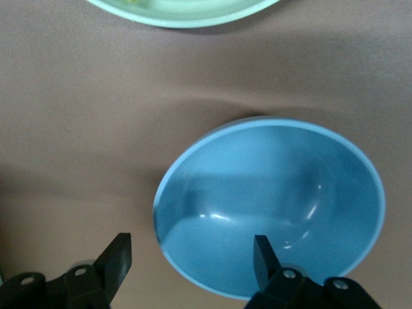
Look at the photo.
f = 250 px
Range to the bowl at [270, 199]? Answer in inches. 7.7in
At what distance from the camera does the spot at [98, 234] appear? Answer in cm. 23.1cm
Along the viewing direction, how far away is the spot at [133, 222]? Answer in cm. 22.3cm
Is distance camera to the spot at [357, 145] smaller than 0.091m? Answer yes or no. No
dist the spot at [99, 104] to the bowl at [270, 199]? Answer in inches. 5.7in
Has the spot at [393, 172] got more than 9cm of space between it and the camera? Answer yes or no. Yes
